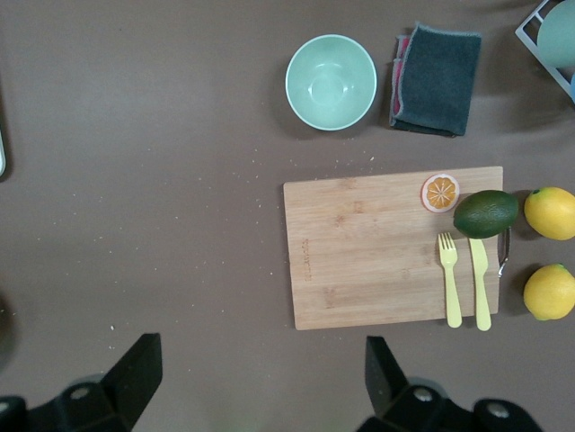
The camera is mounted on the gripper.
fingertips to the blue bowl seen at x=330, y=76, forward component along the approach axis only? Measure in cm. Around 35.1 cm
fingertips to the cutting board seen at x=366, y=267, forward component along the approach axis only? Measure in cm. Around 37.2 cm
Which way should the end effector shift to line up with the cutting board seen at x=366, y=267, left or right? Right
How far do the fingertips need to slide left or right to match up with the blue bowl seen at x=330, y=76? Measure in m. 0.071 m to the right
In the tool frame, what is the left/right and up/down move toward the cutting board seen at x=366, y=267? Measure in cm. 13.3 cm to the right and 6.2 cm down
